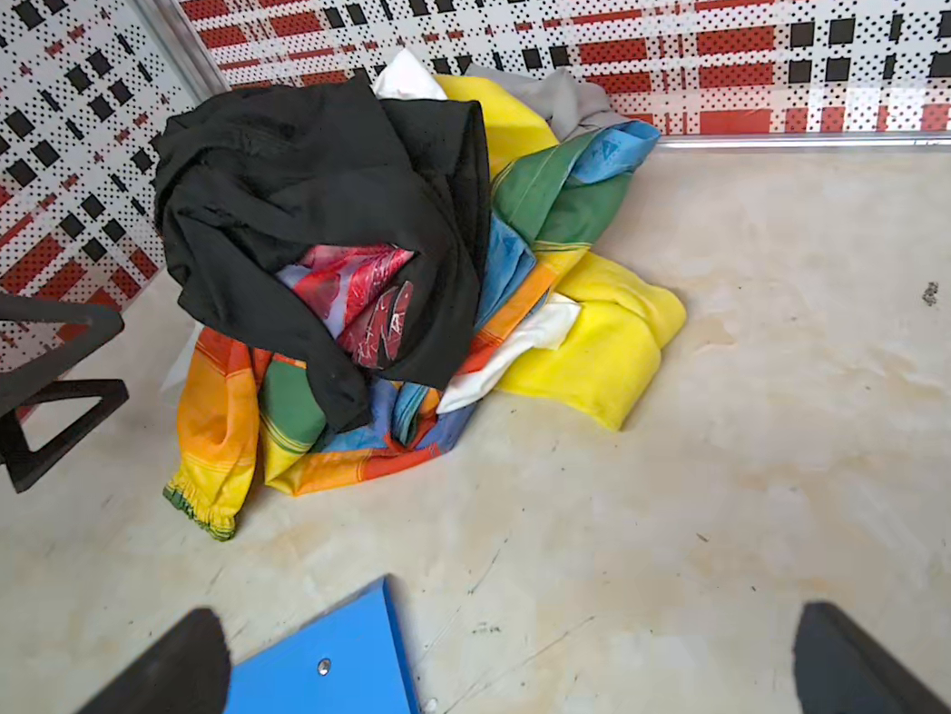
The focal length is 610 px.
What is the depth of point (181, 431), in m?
0.43
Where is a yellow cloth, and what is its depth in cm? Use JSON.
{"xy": [617, 342], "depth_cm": 40.3}
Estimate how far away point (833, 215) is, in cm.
47.2
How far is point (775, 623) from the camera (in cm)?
30.7
